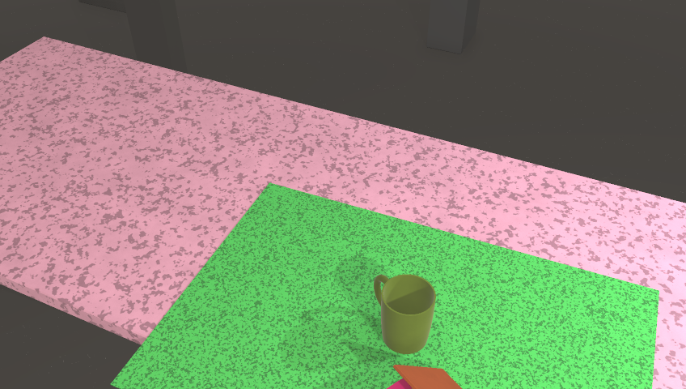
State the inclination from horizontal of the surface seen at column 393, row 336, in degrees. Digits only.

87

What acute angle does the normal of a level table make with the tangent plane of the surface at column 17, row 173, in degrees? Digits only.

90

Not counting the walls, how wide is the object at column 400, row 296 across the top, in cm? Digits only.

7

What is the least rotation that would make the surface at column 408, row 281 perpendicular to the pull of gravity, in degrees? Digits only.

90

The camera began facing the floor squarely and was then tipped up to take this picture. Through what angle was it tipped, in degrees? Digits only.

49

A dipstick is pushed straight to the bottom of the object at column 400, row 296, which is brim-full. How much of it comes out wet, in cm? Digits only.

8

